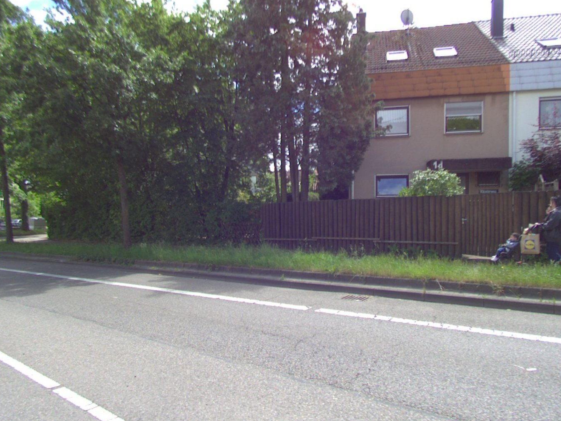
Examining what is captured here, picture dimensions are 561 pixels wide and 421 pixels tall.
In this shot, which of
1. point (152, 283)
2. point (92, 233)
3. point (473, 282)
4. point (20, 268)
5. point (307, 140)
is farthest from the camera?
point (92, 233)

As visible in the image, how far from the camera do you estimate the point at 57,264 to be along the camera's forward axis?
15.6 m

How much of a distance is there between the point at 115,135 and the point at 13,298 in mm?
6604

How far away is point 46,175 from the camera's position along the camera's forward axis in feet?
80.6

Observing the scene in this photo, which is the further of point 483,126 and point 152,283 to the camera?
point 483,126

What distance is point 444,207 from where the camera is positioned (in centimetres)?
1125

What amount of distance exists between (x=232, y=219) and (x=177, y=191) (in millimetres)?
3693

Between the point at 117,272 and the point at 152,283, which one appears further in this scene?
the point at 117,272

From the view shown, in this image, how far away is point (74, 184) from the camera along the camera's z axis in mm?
25549

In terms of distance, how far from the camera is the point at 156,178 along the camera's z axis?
19526mm

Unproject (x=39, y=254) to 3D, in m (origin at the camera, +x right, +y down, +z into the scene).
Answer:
(-10.08, 1.81, 17.44)

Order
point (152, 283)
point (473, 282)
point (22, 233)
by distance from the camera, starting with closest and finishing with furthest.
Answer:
point (473, 282) → point (152, 283) → point (22, 233)

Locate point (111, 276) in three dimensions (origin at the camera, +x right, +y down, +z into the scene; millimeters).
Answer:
(-4927, 1882, 12165)

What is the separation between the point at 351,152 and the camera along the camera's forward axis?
46.7 ft

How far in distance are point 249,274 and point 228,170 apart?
8697 mm

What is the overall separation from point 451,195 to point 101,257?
1158 centimetres

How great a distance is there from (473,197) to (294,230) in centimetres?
593

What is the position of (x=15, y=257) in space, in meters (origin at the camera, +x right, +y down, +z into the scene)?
(-11.61, 2.02, 18.30)

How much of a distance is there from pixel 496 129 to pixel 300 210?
8.40 m

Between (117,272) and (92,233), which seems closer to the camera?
(117,272)

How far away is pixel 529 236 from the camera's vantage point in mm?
8794

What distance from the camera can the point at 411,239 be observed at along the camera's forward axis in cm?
1185

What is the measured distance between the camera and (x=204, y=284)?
10.1 metres
